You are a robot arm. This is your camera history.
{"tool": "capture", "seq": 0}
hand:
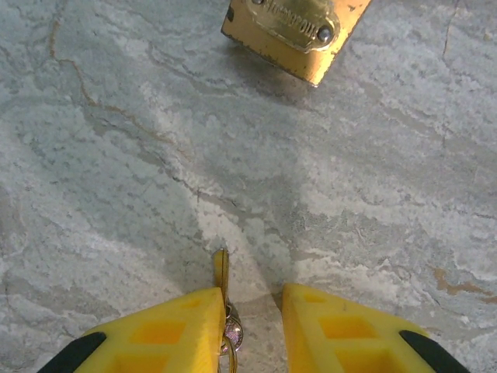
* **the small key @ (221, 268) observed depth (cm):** 9
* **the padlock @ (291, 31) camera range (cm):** 7
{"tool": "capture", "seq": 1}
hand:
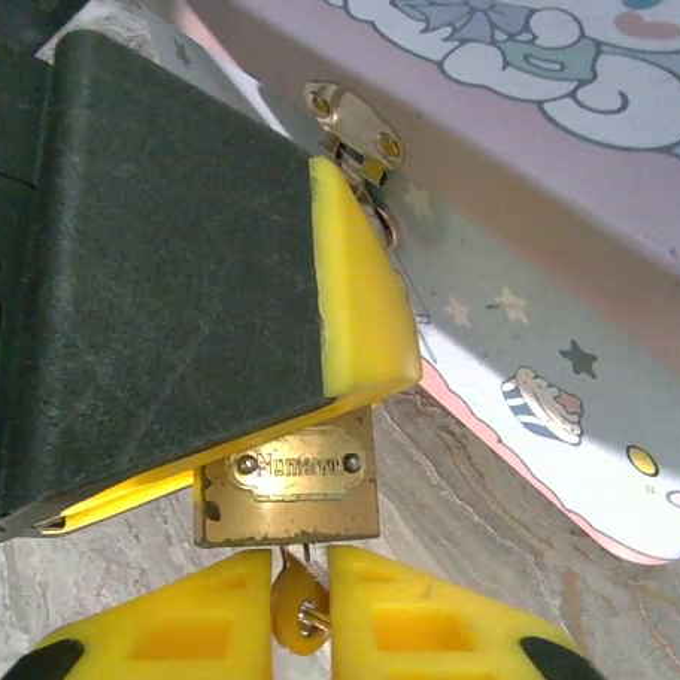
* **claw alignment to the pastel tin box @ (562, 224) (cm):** 3 to the right, 6 up
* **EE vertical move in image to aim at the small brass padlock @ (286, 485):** up
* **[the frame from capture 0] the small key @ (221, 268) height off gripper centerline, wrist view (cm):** 1 up
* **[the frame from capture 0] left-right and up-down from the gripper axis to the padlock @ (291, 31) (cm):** 1 to the right, 7 up
